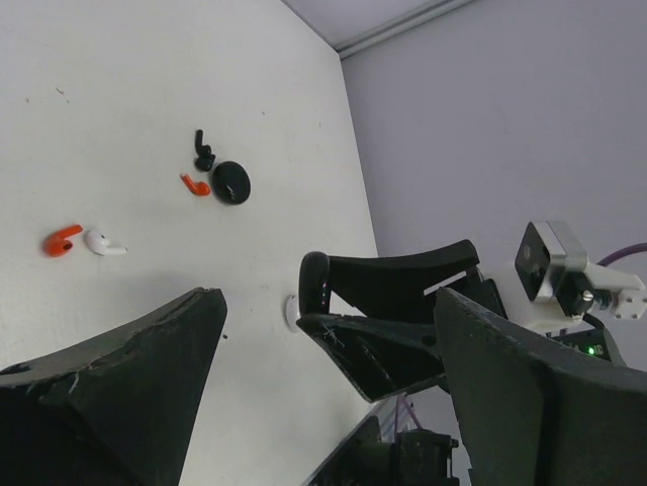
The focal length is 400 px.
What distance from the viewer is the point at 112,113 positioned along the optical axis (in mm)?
334

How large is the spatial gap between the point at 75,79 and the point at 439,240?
677 millimetres

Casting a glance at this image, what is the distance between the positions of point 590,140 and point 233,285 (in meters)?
0.669

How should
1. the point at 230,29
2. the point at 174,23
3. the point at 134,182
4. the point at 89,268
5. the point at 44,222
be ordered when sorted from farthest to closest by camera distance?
the point at 230,29 → the point at 174,23 → the point at 134,182 → the point at 89,268 → the point at 44,222

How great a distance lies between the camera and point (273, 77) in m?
0.587

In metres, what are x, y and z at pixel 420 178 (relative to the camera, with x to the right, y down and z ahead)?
(0.201, -0.143, 0.831)

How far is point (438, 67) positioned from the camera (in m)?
0.810

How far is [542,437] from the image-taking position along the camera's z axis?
72 mm

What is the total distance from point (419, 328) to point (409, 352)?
0.016 metres

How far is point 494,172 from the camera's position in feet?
2.515

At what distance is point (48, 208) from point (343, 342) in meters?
0.224

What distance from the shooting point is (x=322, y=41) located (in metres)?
0.793

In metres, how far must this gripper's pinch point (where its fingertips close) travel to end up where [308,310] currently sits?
0.104

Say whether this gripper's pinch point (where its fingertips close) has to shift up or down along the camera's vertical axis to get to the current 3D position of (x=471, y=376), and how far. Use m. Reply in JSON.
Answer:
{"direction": "down", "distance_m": 0.017}

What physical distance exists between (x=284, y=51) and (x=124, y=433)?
0.659m

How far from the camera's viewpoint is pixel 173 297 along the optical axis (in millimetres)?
354

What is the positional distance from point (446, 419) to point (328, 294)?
0.709 m

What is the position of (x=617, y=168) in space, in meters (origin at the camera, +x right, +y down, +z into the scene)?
(0.506, -0.135, 0.676)

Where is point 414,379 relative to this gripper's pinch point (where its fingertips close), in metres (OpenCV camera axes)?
(0.058, 0.066, 0.103)

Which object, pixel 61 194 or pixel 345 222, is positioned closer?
pixel 61 194

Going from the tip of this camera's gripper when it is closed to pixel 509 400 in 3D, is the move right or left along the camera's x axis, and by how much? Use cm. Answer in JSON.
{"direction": "right", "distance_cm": 4.0}

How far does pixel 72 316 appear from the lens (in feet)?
0.901

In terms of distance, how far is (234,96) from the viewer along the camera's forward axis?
0.490 metres

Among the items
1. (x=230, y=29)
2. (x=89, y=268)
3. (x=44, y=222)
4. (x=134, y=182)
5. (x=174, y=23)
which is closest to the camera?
(x=44, y=222)

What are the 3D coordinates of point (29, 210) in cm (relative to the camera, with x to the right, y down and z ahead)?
(-19.8, -2.5, 26.3)

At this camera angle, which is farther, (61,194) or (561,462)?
(61,194)

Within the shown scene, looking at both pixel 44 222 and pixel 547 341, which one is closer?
pixel 547 341
